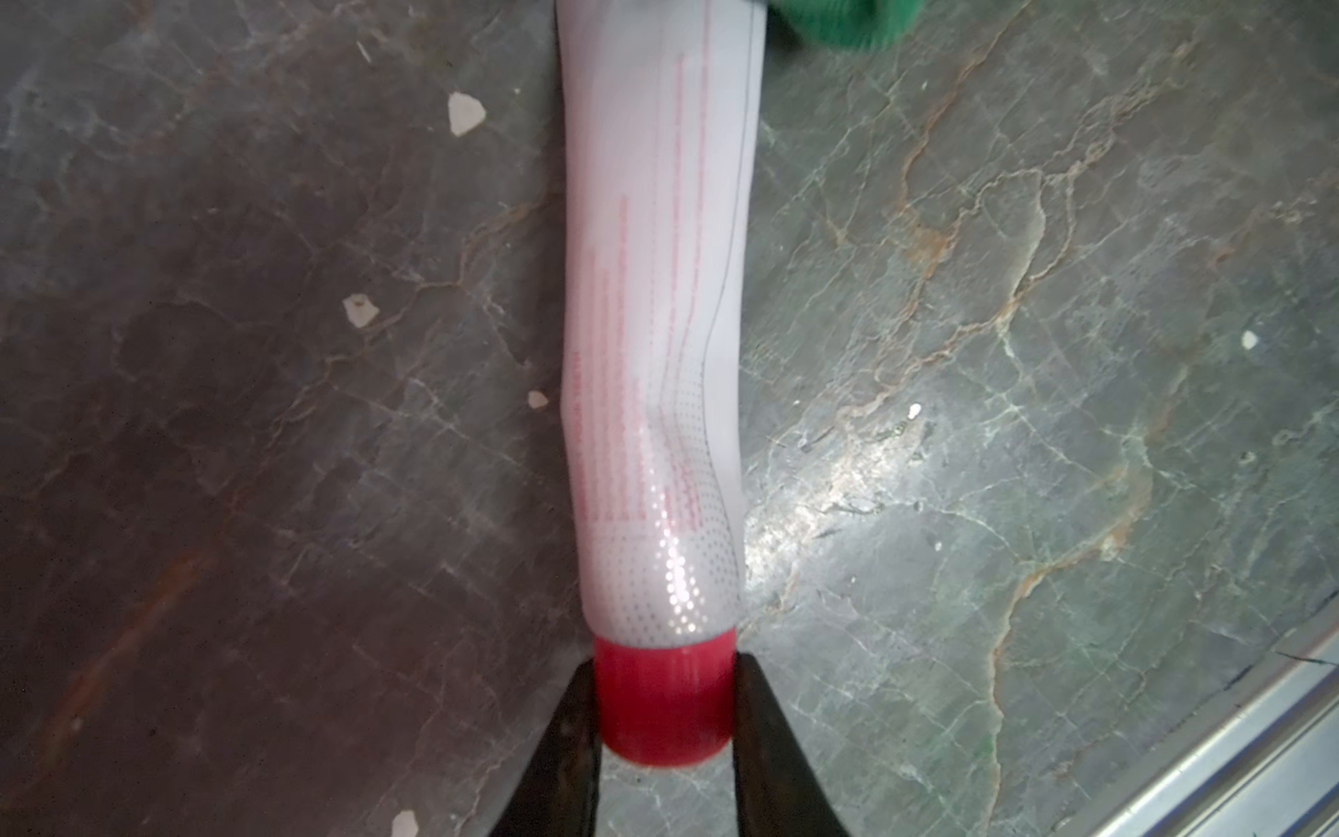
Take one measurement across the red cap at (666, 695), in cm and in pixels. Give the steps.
Actual size ≈ 1.9 cm
Endpoints: (664, 648), (671, 767)
Apparent size = √((671 − 664)² + (767 − 648)²) = 119 px
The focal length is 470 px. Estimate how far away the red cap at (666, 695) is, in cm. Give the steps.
Distance = focal length × actual size ÷ apparent size = 470 × 1.9 ÷ 119 = 7.5 cm
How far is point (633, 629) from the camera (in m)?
0.077
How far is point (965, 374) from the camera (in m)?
0.124
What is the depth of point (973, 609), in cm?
12.7
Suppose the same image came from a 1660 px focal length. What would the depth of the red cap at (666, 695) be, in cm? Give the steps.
Distance = focal length × actual size ÷ apparent size = 1660 × 1.9 ÷ 119 = 26.5 cm
